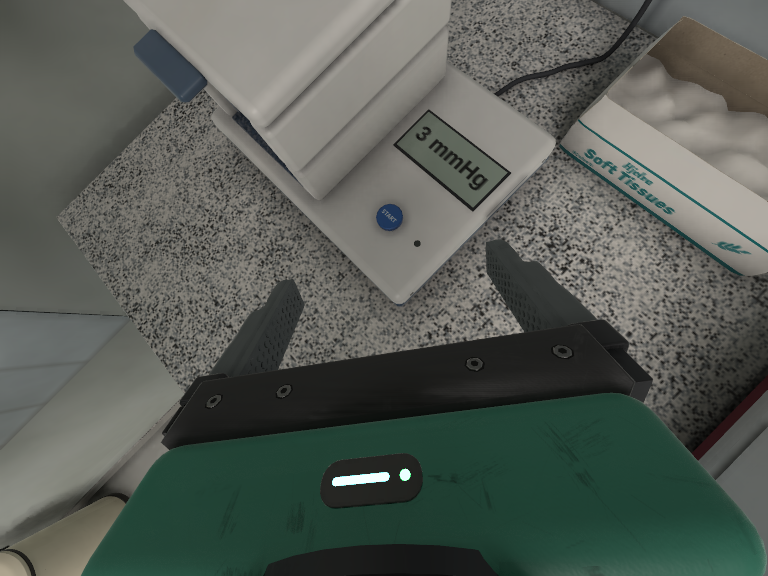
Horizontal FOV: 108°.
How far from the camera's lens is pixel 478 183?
0.287 meters

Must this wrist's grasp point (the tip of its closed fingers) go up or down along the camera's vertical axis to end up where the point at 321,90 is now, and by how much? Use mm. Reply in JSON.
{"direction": "up", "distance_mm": 139}

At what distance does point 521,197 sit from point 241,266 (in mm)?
360

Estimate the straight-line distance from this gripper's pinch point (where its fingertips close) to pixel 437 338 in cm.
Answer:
17.8

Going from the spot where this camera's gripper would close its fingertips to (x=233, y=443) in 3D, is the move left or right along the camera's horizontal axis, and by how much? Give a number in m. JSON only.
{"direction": "left", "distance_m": 0.038}

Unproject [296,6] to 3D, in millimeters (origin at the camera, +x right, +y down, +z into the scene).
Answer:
(-59, -191, 191)

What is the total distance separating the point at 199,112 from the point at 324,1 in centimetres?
33.1

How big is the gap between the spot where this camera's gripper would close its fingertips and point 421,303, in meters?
0.171

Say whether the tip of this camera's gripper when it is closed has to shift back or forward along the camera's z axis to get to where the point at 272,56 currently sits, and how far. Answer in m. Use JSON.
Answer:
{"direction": "forward", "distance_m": 0.022}

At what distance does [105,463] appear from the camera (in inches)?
46.60

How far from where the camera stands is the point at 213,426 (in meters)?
0.071

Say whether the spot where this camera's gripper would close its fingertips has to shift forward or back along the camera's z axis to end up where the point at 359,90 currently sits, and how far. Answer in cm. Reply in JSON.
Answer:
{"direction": "forward", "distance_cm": 7.0}

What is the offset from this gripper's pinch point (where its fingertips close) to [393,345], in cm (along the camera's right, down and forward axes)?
(0.8, 7.4, 16.1)

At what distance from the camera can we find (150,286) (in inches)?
15.05

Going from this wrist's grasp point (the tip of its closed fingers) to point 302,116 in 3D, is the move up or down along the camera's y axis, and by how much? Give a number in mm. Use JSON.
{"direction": "up", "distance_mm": 123}

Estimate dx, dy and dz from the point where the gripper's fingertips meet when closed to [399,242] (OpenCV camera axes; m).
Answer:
(0.013, -0.040, 0.127)

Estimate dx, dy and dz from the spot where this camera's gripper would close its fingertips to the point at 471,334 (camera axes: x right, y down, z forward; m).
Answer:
(0.096, 0.060, 0.151)

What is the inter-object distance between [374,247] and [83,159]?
19.61 inches

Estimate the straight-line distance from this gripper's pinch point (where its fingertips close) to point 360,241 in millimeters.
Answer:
142

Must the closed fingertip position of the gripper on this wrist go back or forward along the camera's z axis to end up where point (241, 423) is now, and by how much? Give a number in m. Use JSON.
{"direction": "back", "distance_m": 0.095}
